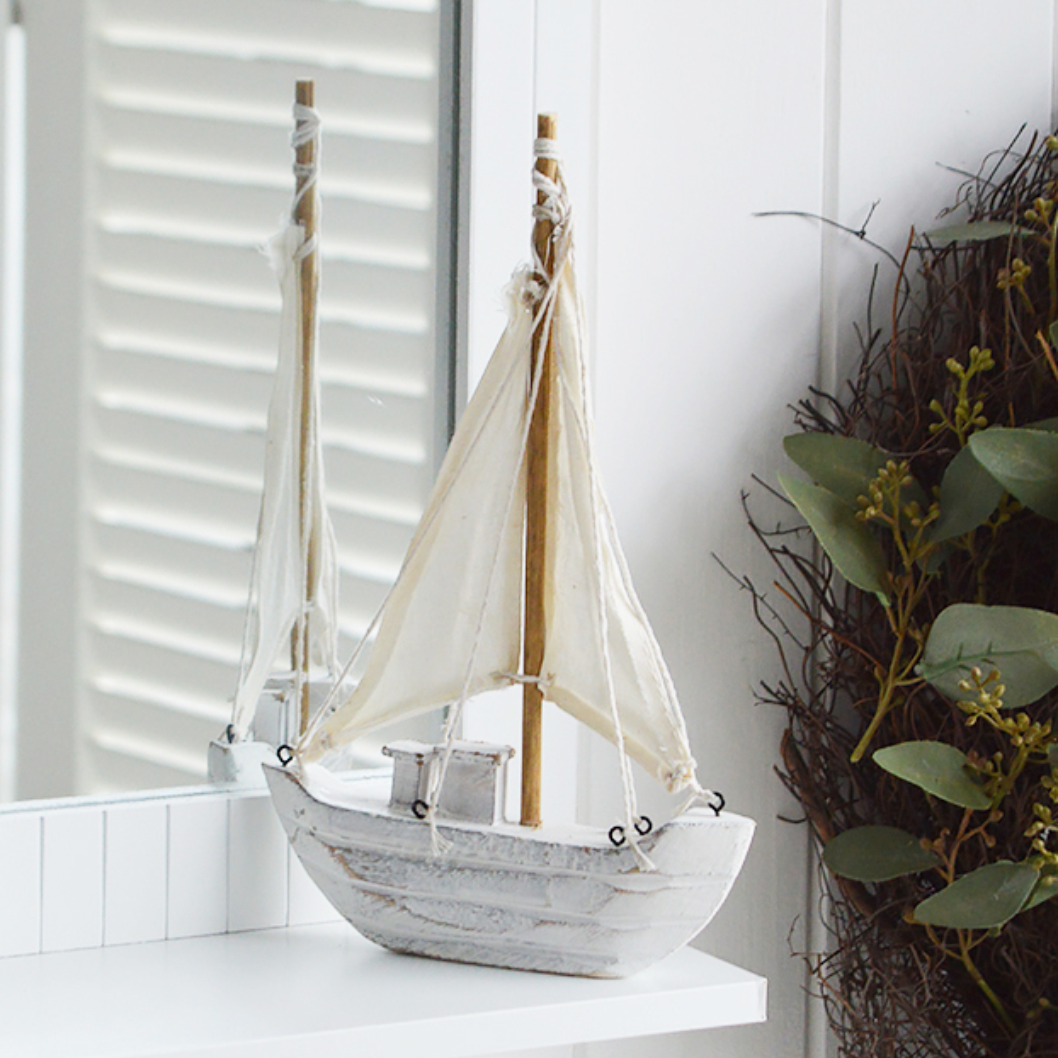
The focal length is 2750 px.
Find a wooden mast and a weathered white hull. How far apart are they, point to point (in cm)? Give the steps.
Wooden mast: pixel (536, 506), depth ~ 78.4 cm
Weathered white hull: pixel (509, 880), depth ~ 76.7 cm
Gap across the image ~ 10.4 cm
Depth gap = 78.4 - 76.7 = 1.7 cm
Distance = sqrt(gap across the image**2 + depth gap**2) = sqrt(10.4**2 + 1.7**2) = 10.5 cm
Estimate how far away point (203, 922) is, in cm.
81.8
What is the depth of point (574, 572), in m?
0.782
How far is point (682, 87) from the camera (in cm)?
87.1
